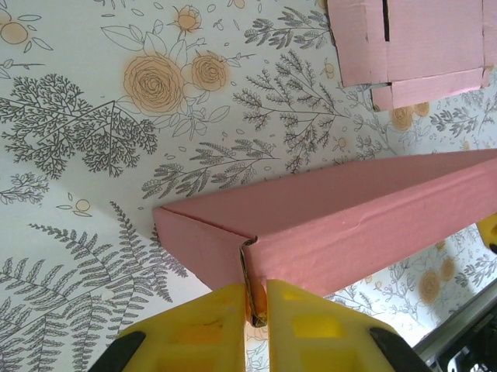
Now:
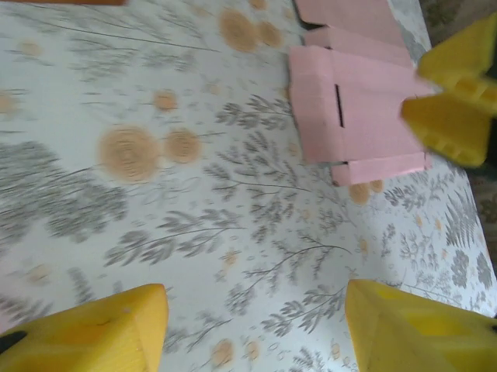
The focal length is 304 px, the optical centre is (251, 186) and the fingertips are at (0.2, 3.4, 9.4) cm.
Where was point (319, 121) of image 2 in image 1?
[360, 35]
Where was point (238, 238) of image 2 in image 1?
[271, 168]
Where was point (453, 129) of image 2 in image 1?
out of view
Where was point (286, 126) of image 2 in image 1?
[322, 44]
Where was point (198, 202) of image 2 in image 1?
[229, 133]
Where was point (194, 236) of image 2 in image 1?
[227, 168]
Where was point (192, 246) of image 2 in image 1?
[226, 178]
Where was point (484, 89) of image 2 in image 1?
out of view
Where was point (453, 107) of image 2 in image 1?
out of view
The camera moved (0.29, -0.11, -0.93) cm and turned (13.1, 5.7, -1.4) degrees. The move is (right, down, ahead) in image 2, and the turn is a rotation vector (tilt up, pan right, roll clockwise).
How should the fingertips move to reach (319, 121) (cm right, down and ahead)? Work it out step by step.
Match in image 1: (360, 35)
Lens distortion: small
Without the rotation = (360, 35) rotated by (-13.1, -5.7, 1.4) degrees = (322, 119)
Parallax in x = 322 - 319 = 3 px, too small to triangulate
Estimated depth ≈ 32.7 cm
Right of the camera = (x - centre x) * depth / focal length = (319 - 251) * 32.7 / 304 = 7.3 cm
Down from the camera = (y - centre y) * depth / focal length = (121 - 186) * 32.7 / 304 = -7.0 cm
Offset = (right, down, depth) - fingertips = (7.3, -7.0, 32.7) - (0.2, 3.4, 9.4) = (7.1, -10.4, 23.3) cm
Between the fingers? no
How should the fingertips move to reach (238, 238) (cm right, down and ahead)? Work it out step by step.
Match in image 1: (271, 168)
Lens distortion: small
Without the rotation = (271, 168) rotated by (-13.1, -5.7, 1.4) degrees = (240, 238)
Parallax in x = 240 - 238 = 2 px, too small to triangulate
Estimated depth ≈ 25.4 cm
Right of the camera = (x - centre x) * depth / focal length = (238 - 251) * 25.4 / 304 = -1.1 cm
Down from the camera = (y - centre y) * depth / focal length = (238 - 186) * 25.4 / 304 = 4.3 cm
Offset = (right, down, depth) - fingertips = (-1.1, 4.3, 25.4) - (0.2, 3.4, 9.4) = (-1.3, 0.9, 16.0) cm
Between the fingers? no
